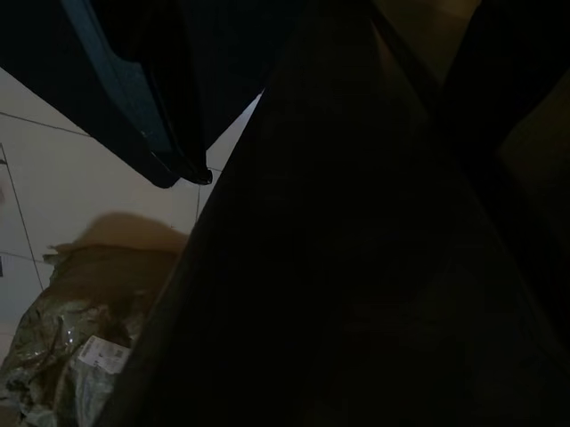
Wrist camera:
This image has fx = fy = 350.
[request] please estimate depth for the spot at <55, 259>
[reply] The depth is 110.4cm.
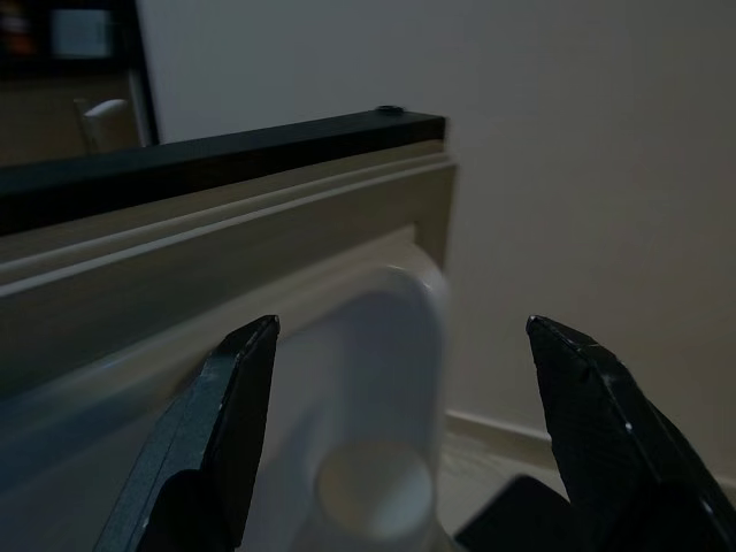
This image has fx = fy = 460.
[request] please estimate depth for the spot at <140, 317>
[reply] The depth is 11.7cm.
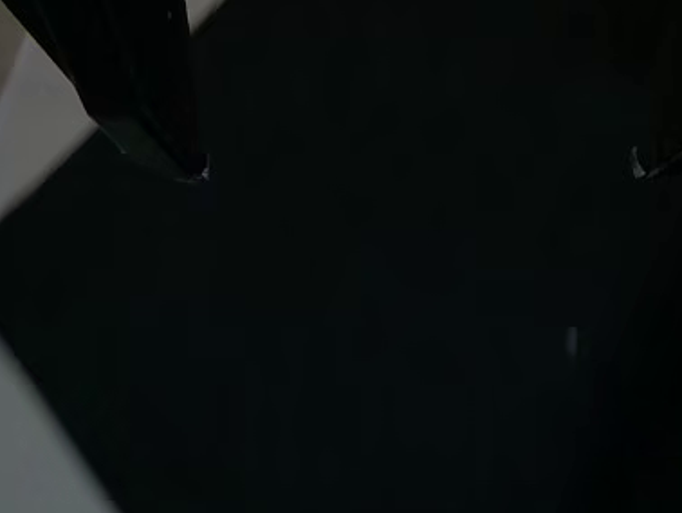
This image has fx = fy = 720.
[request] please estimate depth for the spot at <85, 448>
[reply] The depth is 57.5cm.
